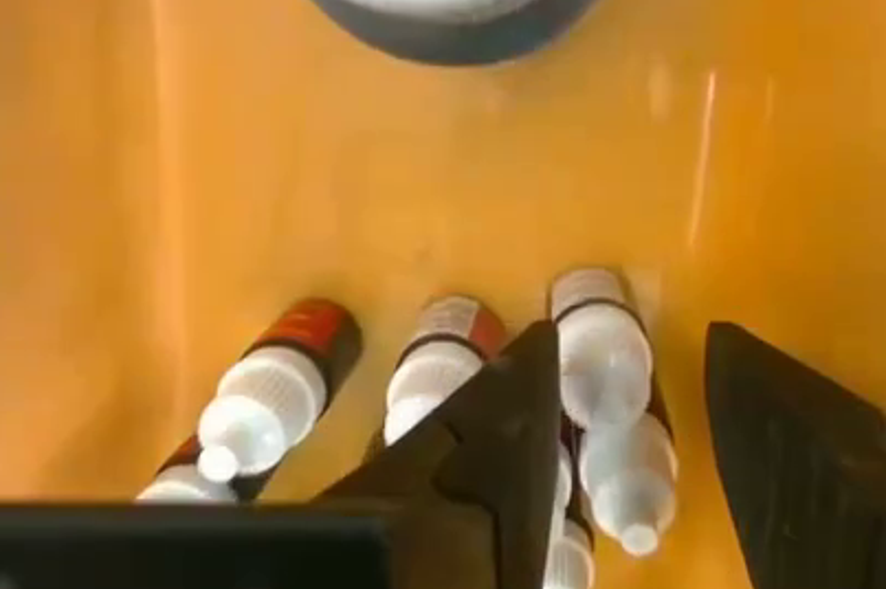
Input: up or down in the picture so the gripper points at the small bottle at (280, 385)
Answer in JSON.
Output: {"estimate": "down"}
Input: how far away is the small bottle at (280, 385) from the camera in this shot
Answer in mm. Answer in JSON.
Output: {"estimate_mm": 122}
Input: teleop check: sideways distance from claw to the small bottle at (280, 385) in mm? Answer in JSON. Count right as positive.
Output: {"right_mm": -57}
